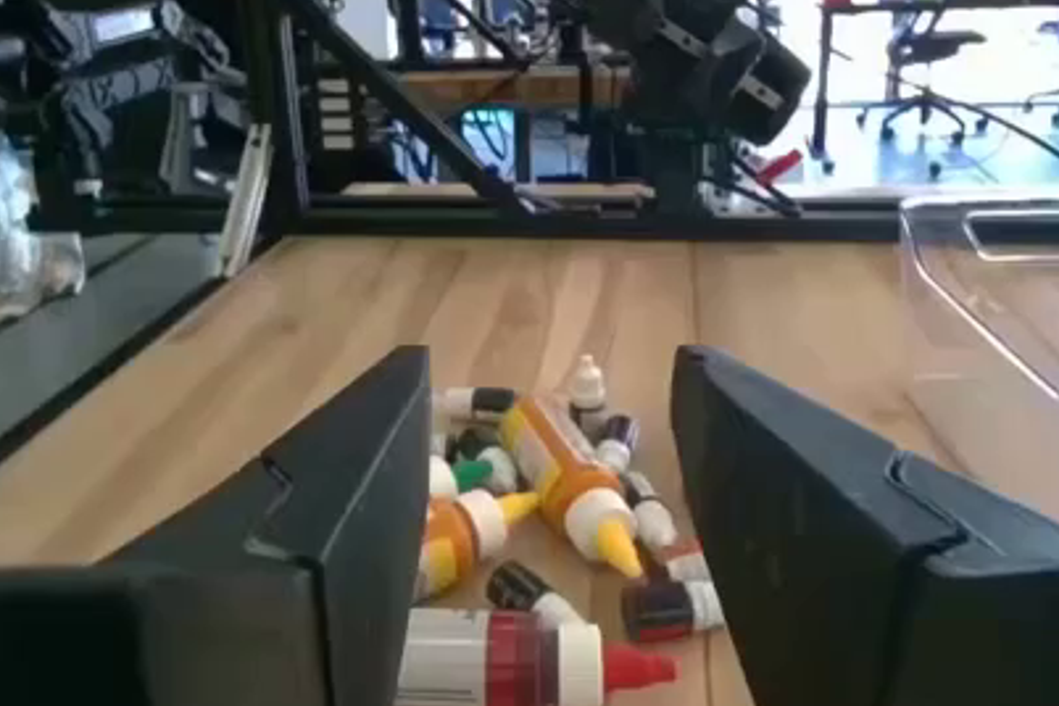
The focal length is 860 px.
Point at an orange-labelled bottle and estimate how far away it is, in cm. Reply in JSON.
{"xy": [583, 504], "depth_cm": 35.7}
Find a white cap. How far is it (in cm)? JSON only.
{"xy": [578, 636], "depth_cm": 28.6}
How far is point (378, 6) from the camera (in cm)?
265.6
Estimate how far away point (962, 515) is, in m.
0.06
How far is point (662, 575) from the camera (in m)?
0.34
